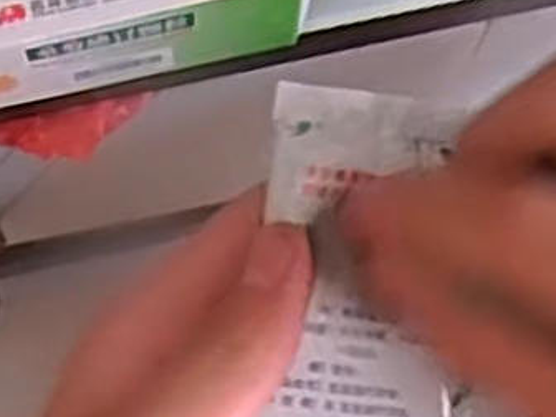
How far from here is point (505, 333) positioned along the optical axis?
0.239 meters

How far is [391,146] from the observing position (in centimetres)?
26.5

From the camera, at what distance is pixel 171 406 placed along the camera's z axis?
0.776 feet

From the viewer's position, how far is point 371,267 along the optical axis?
25.6cm

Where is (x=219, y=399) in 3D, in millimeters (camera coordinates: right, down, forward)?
(-12, 38, 237)

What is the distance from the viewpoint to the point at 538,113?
22.7 centimetres

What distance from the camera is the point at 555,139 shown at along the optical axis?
225mm

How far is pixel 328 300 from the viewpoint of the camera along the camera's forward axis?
0.264m

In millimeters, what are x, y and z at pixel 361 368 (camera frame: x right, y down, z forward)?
(18, 35, 267)

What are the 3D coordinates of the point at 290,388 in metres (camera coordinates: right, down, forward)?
(0.003, 0.040, 0.265)

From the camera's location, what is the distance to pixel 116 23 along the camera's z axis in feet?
1.451

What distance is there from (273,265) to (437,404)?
0.058m

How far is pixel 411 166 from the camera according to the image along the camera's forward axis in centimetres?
26.5
